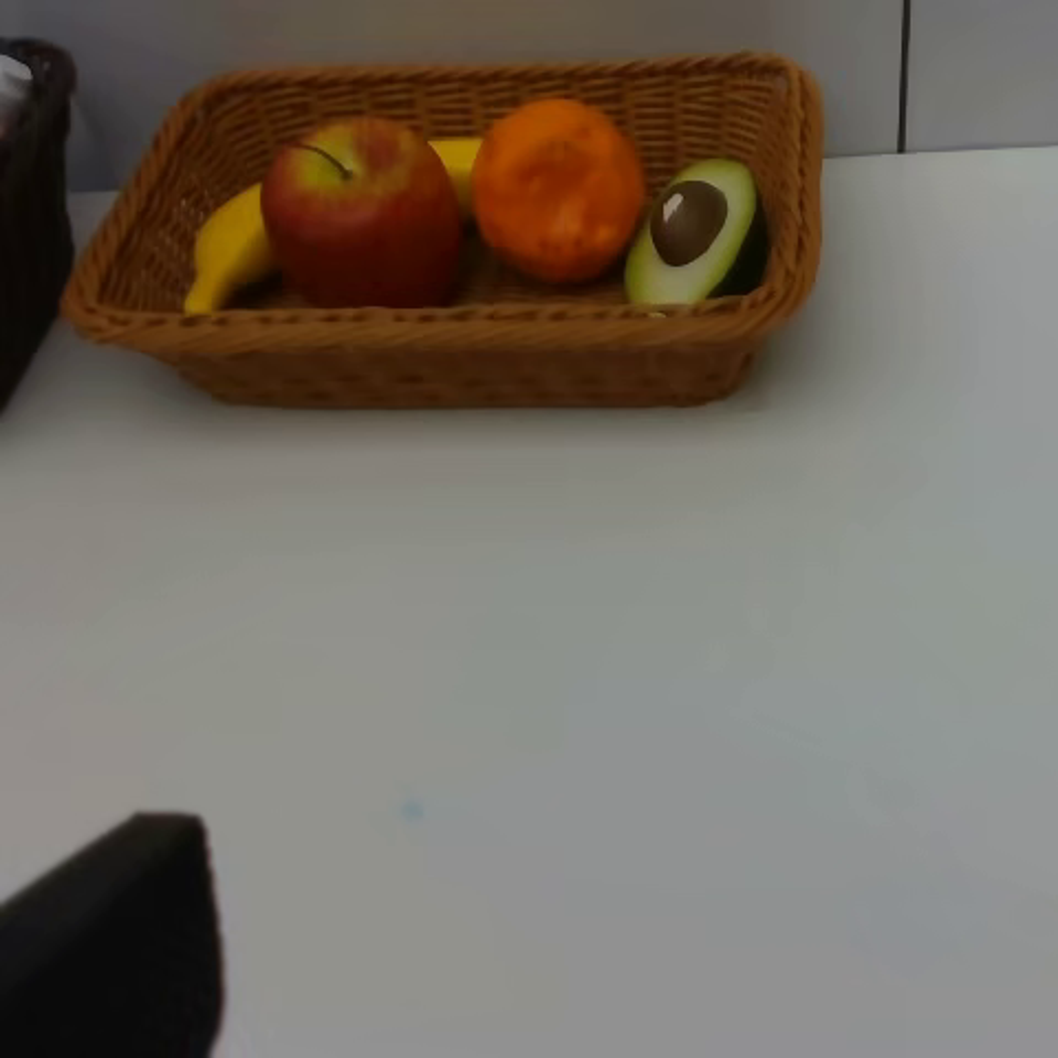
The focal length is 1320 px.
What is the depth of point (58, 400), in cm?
58.4
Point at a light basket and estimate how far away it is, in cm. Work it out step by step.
Position in the image: (444, 355)
Edges: (95, 235), (820, 229)
Size in pixels = √((820 − 95)² + (235 − 229)²) = 725 px
Actual size ≈ 29.3 cm
Distance = focal length × actual size ÷ size in pixels = 1320 × 29.3 ÷ 725 = 53.3 cm
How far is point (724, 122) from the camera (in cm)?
61.5
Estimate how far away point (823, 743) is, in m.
0.44
